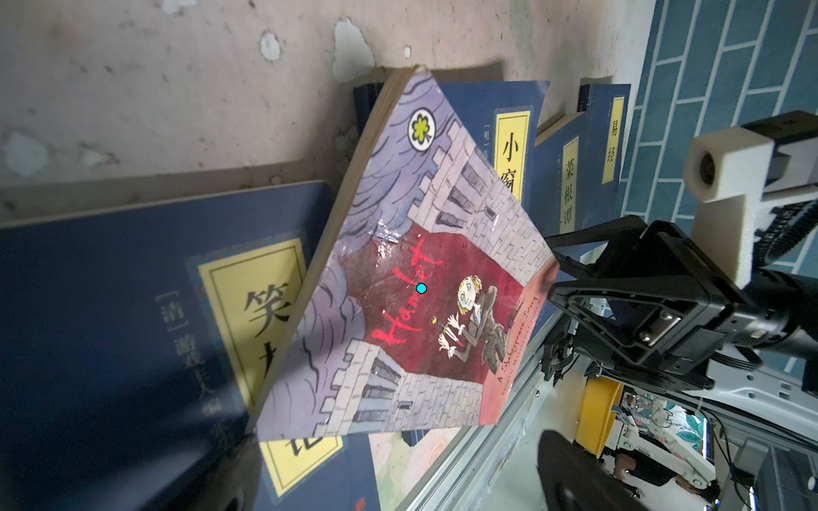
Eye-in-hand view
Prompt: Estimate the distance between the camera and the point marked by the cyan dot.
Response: It's 12.2 cm away.

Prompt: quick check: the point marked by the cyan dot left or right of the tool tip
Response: My answer: right.

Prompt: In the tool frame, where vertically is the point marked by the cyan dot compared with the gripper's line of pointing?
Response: Around 3.0 cm up, I think.

